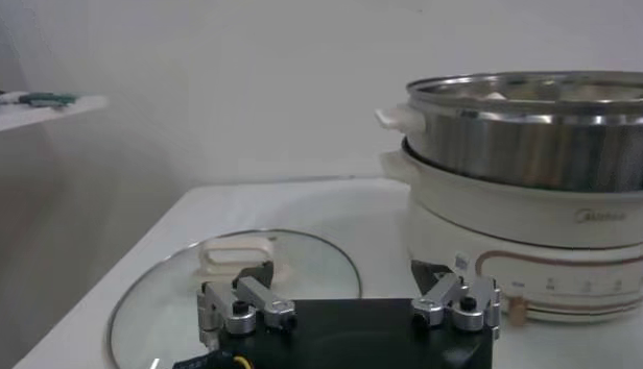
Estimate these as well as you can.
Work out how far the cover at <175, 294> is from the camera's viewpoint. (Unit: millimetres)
411 millimetres
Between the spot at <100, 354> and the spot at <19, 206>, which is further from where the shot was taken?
the spot at <19, 206>
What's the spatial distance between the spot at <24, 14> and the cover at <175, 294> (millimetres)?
613 millimetres
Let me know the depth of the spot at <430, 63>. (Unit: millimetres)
654 millimetres
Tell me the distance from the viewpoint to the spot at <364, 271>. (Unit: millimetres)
439 millimetres
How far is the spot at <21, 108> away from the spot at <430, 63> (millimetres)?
658 millimetres
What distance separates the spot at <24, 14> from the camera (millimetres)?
629 millimetres
